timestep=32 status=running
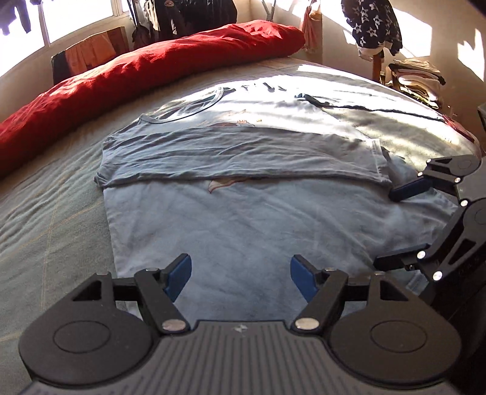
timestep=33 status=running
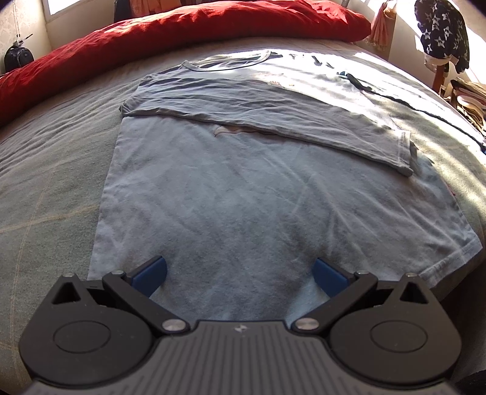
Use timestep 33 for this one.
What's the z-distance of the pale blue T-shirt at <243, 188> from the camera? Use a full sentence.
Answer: The photo places the pale blue T-shirt at <243, 188> at a depth of 0.189 metres.
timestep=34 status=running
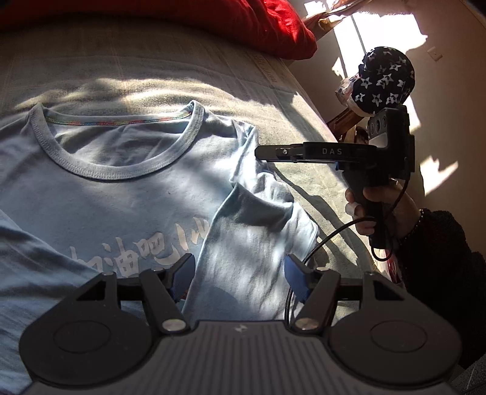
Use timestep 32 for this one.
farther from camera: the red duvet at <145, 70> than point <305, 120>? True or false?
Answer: True.
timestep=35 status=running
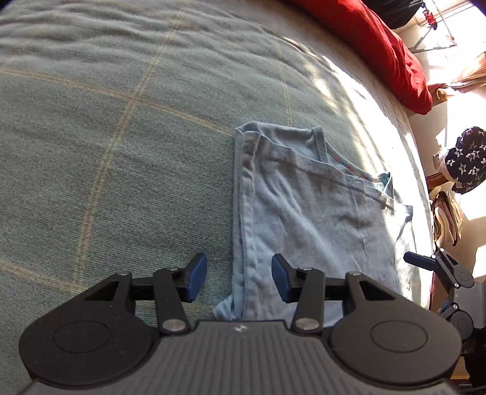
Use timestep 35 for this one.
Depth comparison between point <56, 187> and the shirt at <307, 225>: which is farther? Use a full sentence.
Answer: In terms of distance to the camera, between point <56, 187> and the shirt at <307, 225> the larger belongs to the shirt at <307, 225>.
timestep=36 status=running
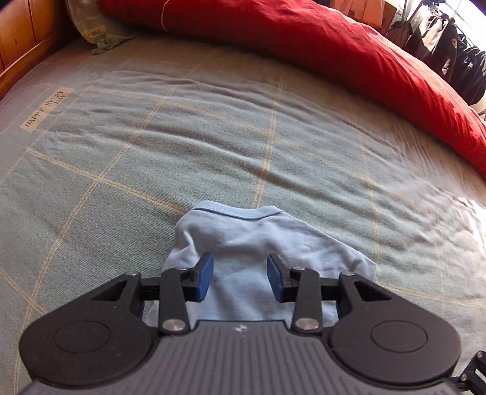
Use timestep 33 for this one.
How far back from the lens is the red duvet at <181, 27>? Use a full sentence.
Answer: The camera sees the red duvet at <181, 27> at a depth of 0.521 metres.
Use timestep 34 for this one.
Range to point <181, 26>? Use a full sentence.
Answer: From where the picture was taken, point <181, 26> is about 0.355 metres away.
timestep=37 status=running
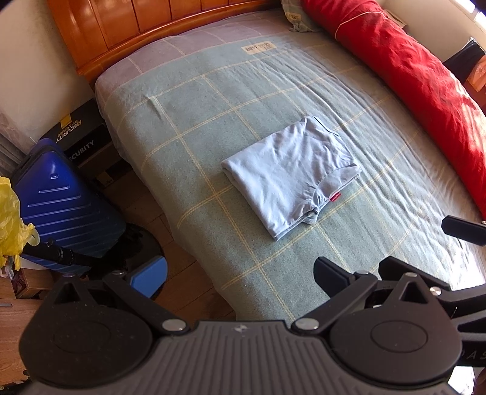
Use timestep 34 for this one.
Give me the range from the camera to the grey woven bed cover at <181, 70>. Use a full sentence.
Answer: From the lens, the grey woven bed cover at <181, 70> is about 0.293 metres away.
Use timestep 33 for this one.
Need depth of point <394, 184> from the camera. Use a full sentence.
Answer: Judging by eye, point <394, 184> is 0.186 metres from the camera.
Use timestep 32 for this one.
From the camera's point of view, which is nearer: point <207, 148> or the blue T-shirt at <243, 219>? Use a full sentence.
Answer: Looking at point <207, 148> and the blue T-shirt at <243, 219>, what sits nearer the lens is the blue T-shirt at <243, 219>.
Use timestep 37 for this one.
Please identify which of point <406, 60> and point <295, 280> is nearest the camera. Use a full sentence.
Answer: Between point <295, 280> and point <406, 60>, the nearer to the camera turns out to be point <295, 280>.
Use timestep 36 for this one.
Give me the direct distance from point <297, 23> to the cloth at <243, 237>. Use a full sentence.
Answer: Point <297, 23> and the cloth at <243, 237> sit about 0.475 metres from each other.
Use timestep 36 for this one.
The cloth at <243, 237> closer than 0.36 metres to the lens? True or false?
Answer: True.
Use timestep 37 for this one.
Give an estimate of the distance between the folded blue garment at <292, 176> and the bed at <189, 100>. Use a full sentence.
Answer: Taking depth into account, the folded blue garment at <292, 176> and the bed at <189, 100> are 0.317 metres apart.
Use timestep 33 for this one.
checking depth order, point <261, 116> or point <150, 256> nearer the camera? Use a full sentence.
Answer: For point <261, 116> versus point <150, 256>, closer to the camera is point <150, 256>.
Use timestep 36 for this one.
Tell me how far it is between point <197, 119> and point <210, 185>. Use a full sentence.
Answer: The Euclidean distance from point <197, 119> to point <210, 185> measures 0.111 metres.
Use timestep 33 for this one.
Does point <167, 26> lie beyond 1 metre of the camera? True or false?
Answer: False.
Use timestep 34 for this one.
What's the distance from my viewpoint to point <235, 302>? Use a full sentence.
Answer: The camera depth at point <235, 302> is 0.184 metres.
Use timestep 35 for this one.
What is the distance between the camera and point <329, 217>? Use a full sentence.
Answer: The camera is separated from point <329, 217> by 0.248 metres.
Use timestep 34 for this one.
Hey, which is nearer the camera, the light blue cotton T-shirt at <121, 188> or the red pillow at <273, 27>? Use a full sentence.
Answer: Of the light blue cotton T-shirt at <121, 188> and the red pillow at <273, 27>, the one in front from the camera's view is the light blue cotton T-shirt.
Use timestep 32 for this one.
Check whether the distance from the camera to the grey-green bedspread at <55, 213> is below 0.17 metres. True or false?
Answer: False.
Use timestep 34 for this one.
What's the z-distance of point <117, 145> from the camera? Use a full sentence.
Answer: The camera depth at point <117, 145> is 0.185 metres.
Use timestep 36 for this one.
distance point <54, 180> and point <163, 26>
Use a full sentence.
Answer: The Euclidean distance from point <54, 180> to point <163, 26> measures 0.460 metres.
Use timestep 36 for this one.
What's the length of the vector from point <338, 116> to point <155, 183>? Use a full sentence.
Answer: Measured in 3D, the distance from point <338, 116> to point <155, 183> is 0.339 metres.
